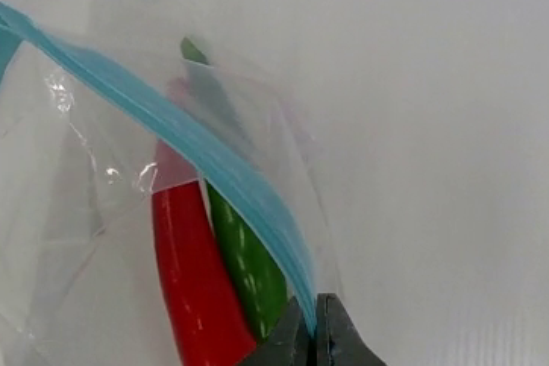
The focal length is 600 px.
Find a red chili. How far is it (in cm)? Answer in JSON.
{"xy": [213, 334], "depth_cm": 27.3}
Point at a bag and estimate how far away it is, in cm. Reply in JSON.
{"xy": [37, 318], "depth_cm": 31.2}
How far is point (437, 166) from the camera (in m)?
0.336
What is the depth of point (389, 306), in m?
0.320
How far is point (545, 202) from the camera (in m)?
0.331
